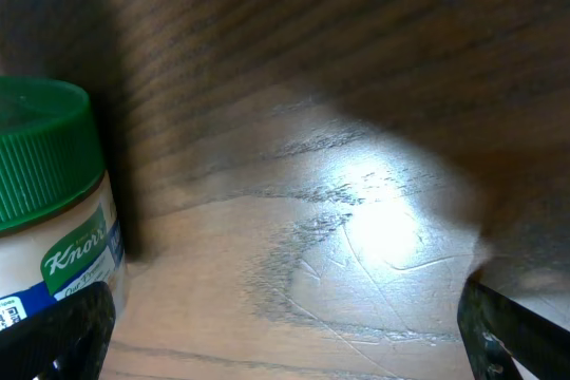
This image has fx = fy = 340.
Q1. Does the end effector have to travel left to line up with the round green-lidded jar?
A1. yes

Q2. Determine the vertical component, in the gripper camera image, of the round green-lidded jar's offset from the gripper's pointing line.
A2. 0.023 m up in the tool frame.

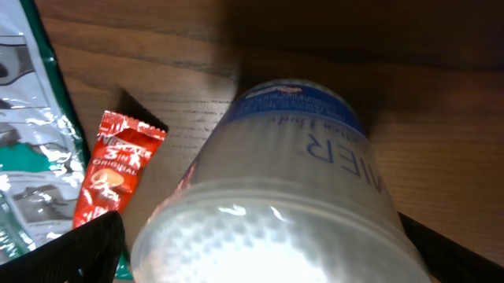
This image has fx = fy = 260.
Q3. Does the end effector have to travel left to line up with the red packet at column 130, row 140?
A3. yes

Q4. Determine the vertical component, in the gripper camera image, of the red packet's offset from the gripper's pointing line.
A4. 0.011 m up in the tool frame.

